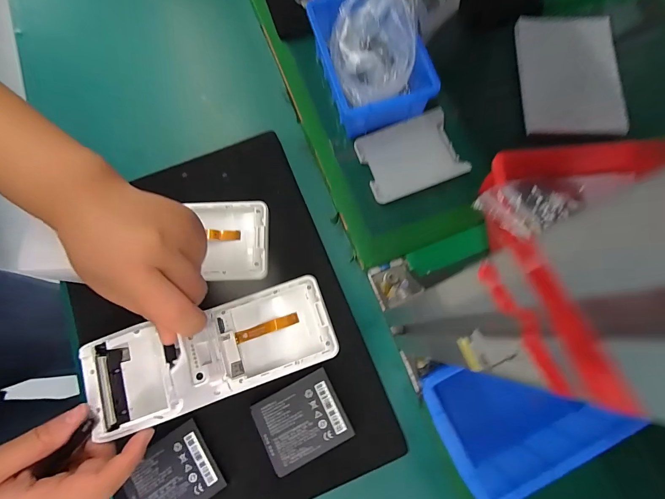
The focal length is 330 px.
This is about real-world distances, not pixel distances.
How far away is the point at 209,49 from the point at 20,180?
72.5 centimetres

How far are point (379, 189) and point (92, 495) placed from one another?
0.327 m

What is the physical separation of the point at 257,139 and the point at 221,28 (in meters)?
0.537

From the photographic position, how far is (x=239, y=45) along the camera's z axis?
74.2 centimetres

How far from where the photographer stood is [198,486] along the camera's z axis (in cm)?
27.9

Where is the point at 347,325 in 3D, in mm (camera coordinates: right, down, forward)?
(15, 75, 326)

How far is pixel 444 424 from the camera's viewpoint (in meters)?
0.252

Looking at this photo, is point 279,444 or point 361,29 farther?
point 361,29

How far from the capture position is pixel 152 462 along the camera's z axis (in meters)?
0.284

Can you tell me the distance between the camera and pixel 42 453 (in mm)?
233

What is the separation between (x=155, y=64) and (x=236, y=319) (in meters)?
0.991

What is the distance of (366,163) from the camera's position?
0.351 metres

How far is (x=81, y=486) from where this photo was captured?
223mm

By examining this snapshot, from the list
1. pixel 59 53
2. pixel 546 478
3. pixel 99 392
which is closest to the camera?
pixel 546 478

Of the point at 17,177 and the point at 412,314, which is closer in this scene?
the point at 17,177

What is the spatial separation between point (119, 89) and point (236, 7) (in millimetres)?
664

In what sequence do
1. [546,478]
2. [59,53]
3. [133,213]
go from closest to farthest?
[133,213] < [546,478] < [59,53]

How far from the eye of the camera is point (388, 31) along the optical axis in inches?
12.88

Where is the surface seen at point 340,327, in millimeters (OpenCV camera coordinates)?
(8, 77, 326)

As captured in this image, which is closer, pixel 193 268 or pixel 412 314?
pixel 193 268

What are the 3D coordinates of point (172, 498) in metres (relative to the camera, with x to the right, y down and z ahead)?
(-0.133, 0.207, 0.276)

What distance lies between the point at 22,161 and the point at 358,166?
267mm

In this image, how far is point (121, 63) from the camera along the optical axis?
3.380 ft
